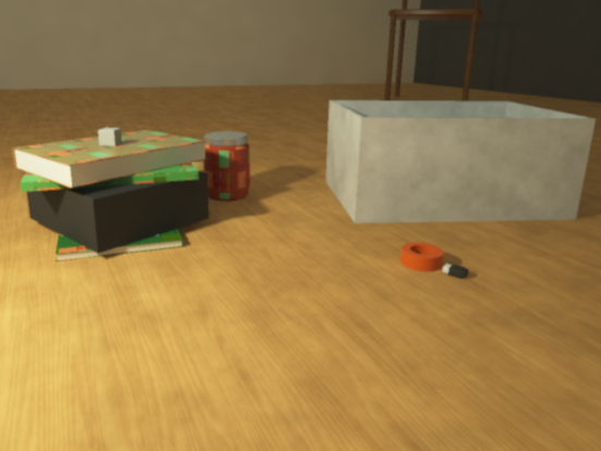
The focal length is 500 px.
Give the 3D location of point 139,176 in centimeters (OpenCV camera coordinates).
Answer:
(-22.4, -6.9, 67.6)

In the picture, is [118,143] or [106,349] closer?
[106,349]

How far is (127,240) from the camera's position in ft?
2.172

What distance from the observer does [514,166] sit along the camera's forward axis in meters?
0.810

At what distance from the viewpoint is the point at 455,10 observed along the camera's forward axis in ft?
7.619

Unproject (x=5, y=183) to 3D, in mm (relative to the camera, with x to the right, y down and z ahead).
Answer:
(-590, -84, 963)

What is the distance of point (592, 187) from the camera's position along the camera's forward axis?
1066mm

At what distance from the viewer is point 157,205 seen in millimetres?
687

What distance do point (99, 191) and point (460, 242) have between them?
51.5cm

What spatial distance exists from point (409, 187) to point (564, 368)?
39.0 cm

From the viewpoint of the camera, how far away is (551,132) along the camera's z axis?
2.620 feet

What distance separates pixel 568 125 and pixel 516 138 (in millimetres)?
86

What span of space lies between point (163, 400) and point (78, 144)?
1.518ft

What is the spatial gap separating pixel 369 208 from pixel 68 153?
455 mm

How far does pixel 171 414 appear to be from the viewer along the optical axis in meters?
0.385

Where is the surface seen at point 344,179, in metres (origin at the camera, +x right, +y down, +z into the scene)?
(0.076, -0.082, 0.874)

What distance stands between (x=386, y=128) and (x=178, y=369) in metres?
0.487

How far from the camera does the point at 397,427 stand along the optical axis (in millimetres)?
384

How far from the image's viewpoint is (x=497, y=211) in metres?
0.834
